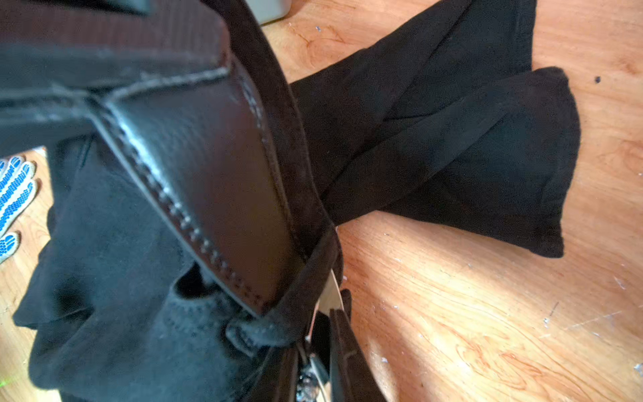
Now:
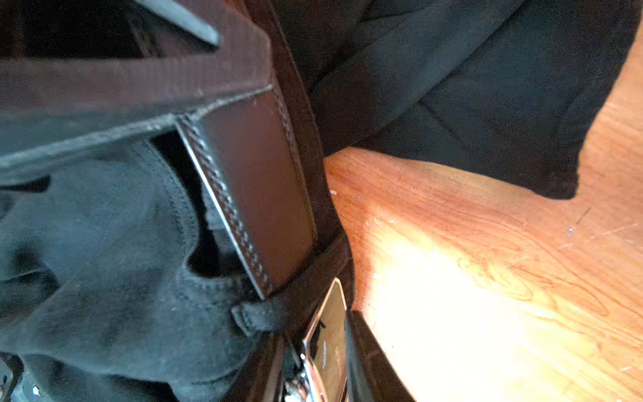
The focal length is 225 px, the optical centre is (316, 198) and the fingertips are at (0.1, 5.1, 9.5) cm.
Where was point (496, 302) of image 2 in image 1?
[494, 390]
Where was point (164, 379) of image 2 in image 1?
out of view
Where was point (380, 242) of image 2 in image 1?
[386, 326]
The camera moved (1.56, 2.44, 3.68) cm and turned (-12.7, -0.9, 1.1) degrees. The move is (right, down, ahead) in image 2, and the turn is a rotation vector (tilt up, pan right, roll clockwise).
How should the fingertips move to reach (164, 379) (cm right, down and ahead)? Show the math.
Match in image 1: out of view, so can't triangulate
Depth by eye: about 9.0 cm
Right of the camera: about -6.1 cm
Down from the camera: about 6.7 cm
Offset = (right, down, depth) - fingertips = (-6.1, 6.7, 9.0) - (0.1, 5.1, 9.5) = (-6.2, 1.6, -0.5) cm
Between the fingers? no
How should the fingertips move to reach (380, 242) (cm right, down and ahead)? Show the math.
Match in image 1: (386, 326)
Lens distortion: small, but non-square pixels can throw off triangulation
Depth by eye: about 16.7 cm
Right of the camera: about 4.8 cm
Down from the camera: about 3.0 cm
Offset = (right, down, depth) - fingertips = (4.8, 3.0, 16.7) - (0.1, 5.1, 9.5) = (4.7, -2.1, 7.2) cm
Between the fingers? no
